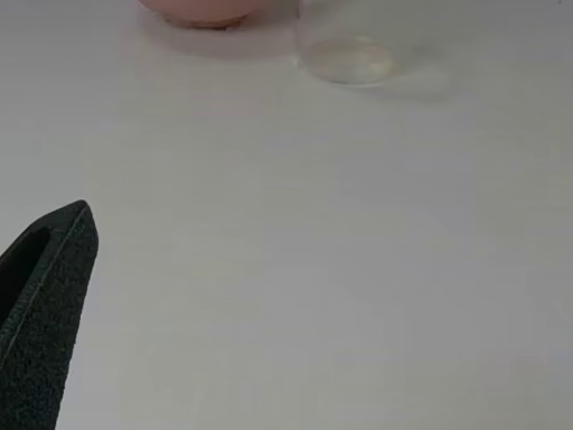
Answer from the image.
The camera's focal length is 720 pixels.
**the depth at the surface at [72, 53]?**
52 cm

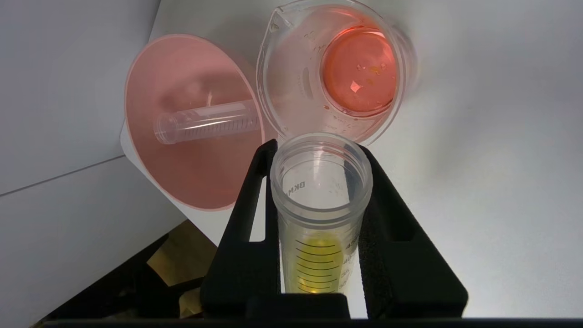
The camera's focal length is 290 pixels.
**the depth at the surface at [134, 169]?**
48 cm

